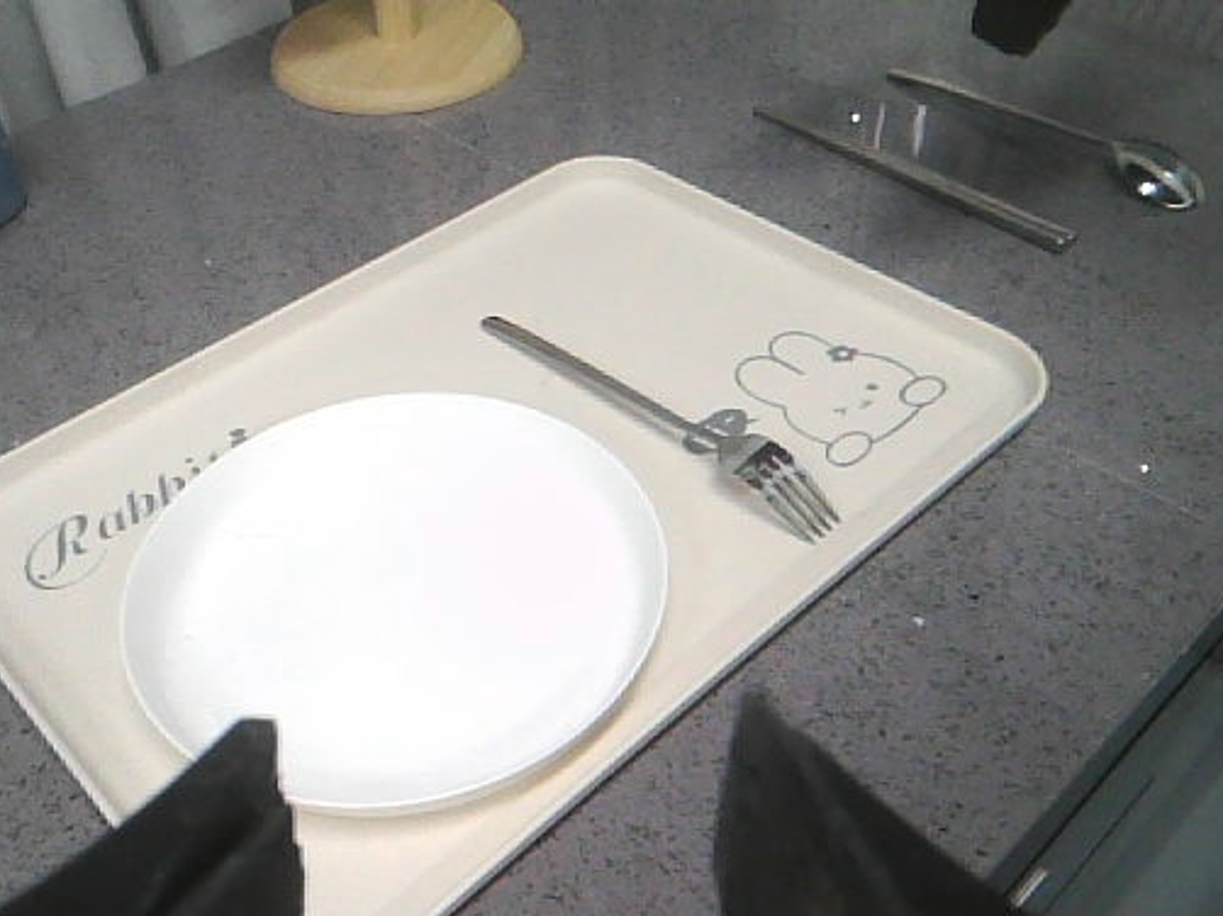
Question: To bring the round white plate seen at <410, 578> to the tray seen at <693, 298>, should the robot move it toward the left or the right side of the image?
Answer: Right

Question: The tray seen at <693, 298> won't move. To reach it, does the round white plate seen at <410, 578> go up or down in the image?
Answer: Up

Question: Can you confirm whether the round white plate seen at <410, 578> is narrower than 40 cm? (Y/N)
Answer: Y

